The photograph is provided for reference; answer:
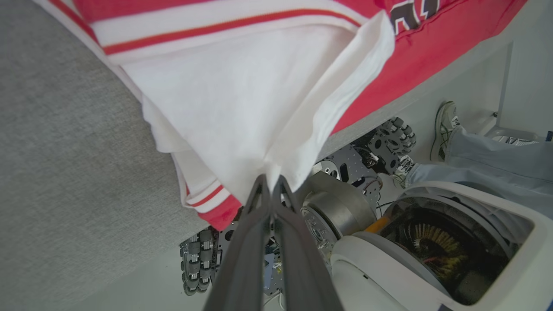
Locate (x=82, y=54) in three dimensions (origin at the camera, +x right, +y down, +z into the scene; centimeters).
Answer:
(-9.4, -5.4, 9.8)

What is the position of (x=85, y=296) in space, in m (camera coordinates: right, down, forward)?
(-0.146, 0.101, 0.153)

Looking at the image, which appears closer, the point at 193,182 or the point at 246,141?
the point at 246,141

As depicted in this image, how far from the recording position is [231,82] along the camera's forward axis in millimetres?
119

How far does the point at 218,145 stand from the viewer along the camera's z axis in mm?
124

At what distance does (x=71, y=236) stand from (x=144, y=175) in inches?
2.25

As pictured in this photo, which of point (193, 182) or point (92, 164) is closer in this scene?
point (92, 164)

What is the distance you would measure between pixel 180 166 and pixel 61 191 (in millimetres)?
65

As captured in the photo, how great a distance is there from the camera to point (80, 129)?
10.8 cm

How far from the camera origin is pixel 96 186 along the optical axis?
12.4 centimetres

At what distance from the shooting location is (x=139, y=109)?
0.396 feet

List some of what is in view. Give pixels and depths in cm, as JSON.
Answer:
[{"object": "white sleeve", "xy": [242, 108], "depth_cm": 12.4}]

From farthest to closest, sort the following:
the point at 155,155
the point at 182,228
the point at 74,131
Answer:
the point at 182,228 → the point at 155,155 → the point at 74,131

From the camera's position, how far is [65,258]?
0.129 metres

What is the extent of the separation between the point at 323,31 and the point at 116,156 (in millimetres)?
149

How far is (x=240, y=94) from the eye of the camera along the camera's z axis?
0.122 meters

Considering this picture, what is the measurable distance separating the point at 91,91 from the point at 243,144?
0.272 feet

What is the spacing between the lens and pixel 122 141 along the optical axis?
122 mm
